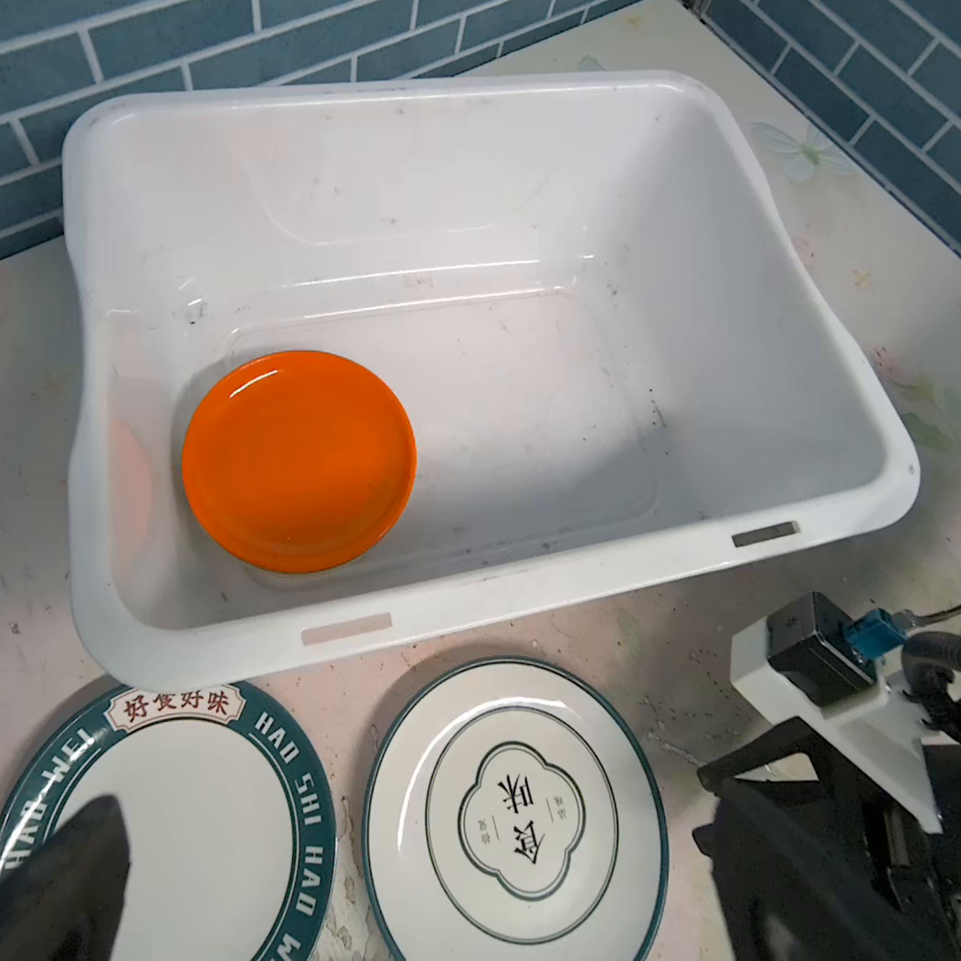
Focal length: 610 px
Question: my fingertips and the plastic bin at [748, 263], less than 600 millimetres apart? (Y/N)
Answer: Y

